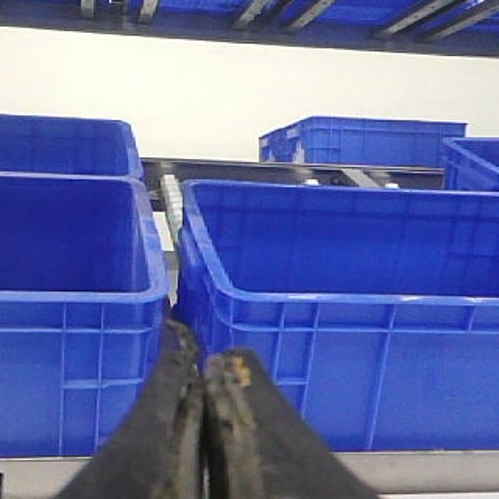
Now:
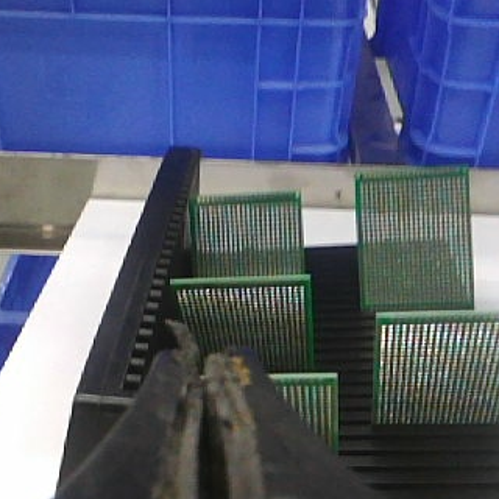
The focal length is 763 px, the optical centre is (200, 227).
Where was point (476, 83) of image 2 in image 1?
hidden
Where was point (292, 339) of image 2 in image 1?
out of view
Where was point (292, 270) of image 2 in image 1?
out of view
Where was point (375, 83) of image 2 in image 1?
hidden
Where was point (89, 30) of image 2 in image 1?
out of view
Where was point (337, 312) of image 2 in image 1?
out of view
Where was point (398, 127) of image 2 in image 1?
hidden
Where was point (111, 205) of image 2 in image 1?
out of view
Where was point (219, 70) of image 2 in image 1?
[26, 373]
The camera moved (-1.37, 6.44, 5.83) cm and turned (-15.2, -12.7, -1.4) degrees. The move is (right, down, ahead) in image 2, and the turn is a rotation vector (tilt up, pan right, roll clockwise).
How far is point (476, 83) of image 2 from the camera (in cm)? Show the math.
Same point in image 1: hidden, so can't triangulate
Depth ≈ 55.8 cm
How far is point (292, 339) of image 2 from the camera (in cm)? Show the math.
Same point in image 1: out of view, so can't triangulate
Depth ≈ 35.0 cm
